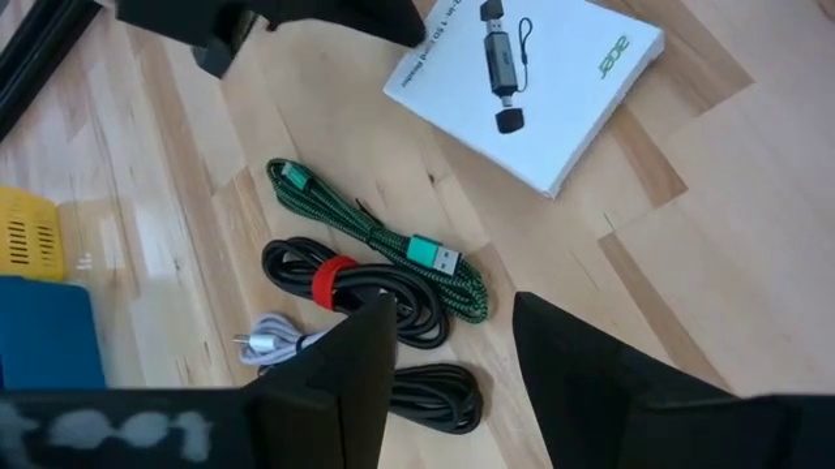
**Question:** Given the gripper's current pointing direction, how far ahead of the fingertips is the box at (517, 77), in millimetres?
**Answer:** about 130 mm

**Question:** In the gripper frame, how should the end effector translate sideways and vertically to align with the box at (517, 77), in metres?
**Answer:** 0.038 m to the right; 0.059 m up

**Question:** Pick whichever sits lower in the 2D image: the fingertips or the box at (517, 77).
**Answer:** the fingertips

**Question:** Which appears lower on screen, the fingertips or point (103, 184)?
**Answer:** the fingertips

